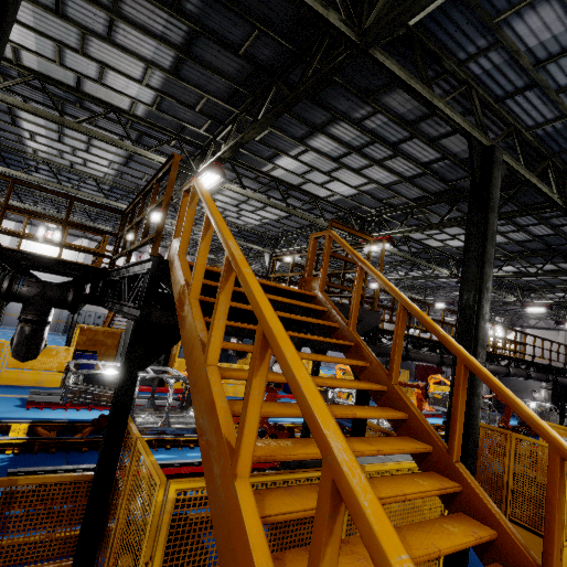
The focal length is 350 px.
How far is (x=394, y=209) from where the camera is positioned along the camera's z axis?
46.5ft

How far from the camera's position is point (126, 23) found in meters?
7.10

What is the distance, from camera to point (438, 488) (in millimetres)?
2835

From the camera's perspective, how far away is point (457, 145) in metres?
9.22

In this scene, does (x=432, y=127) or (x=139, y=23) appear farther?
(x=432, y=127)

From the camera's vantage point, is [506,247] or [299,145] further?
[506,247]

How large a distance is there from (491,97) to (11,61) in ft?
38.6

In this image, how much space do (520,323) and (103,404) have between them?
4106 cm

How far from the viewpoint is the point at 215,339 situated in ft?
8.97

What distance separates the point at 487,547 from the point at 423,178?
1063 centimetres

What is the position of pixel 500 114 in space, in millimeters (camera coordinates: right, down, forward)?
(4763, -3724, 7528)

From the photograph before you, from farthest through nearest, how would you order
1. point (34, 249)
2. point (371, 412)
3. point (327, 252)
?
1. point (34, 249)
2. point (327, 252)
3. point (371, 412)

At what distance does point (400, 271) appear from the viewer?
25.6 meters

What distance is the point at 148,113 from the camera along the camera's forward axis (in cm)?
1048

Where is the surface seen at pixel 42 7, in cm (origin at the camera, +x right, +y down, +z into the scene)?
(-490, -564, 711)

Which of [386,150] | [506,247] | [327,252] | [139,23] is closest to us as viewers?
[327,252]

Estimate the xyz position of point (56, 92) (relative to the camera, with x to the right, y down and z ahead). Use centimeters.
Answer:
(-661, -561, 1027)

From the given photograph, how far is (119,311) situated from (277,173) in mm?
9188

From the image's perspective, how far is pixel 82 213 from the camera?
2571 cm

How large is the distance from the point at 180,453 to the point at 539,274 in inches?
661

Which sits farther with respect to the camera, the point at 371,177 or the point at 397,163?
the point at 371,177

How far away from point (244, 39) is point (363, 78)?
103 inches

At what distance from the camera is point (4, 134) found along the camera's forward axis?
1401 centimetres
